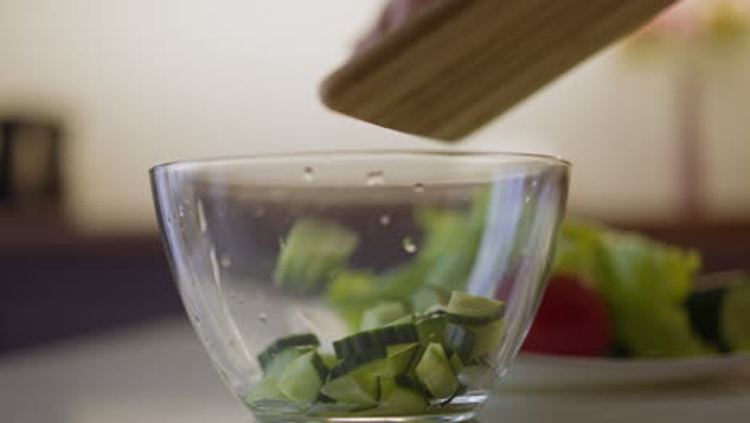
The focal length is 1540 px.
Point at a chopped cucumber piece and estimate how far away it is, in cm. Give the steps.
Position in the image: (313, 253)
Endpoints: (274, 282), (348, 229)
Span in the image = √((348 − 274)² + (282 − 229)²) = 91 px
Physical span ≈ 3.9 cm
Depth = focal length × physical span / span in the image = 1540 × 3.9 / 91 = 66.0 cm
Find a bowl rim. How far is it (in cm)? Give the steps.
Position in the image: (358, 153)
Endpoints: (149, 169), (566, 159)
Span in the image = √((566 − 149)² + (169 − 159)²) = 417 px
Physical span ≈ 17.8 cm
Depth = focal length × physical span / span in the image = 1540 × 17.8 / 417 = 65.7 cm
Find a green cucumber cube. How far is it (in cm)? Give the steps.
Position in the image: (436, 372)
Endpoints: (428, 346), (446, 396)
Span in the image = √((446 − 428)² + (396 − 346)²) = 53 px
Physical span ≈ 2.2 cm
Depth = focal length × physical span / span in the image = 1540 × 2.2 / 53 = 63.9 cm
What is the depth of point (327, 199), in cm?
64.9
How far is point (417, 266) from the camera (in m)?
0.67
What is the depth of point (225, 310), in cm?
66.9
